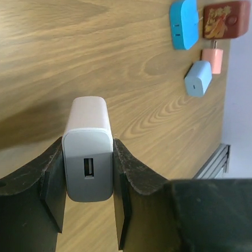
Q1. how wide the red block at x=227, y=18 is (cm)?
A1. 7.0 cm

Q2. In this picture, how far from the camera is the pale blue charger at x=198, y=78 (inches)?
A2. 13.4 in

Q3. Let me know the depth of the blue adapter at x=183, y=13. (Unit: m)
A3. 0.287 m

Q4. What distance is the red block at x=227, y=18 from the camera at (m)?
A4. 0.350 m

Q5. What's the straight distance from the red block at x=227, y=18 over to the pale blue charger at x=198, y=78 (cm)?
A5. 11.0 cm

